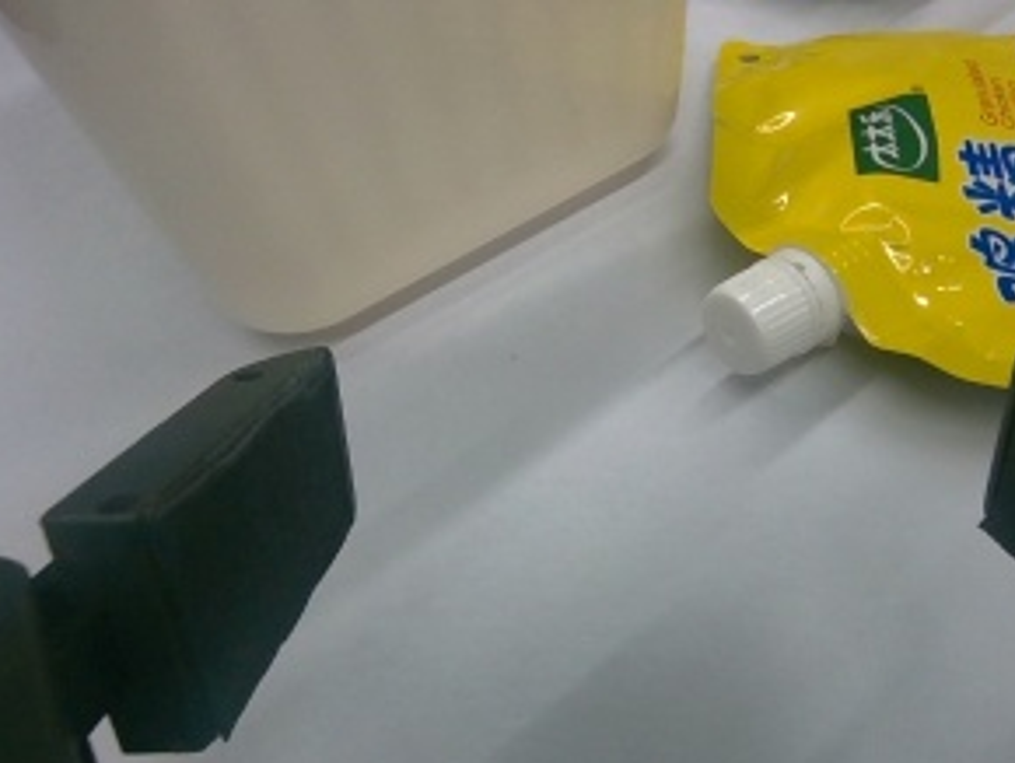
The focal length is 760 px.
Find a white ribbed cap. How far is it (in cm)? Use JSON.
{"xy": [775, 309], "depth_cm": 14.8}
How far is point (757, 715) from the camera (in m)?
0.123
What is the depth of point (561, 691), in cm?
12.8
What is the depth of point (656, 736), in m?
0.122
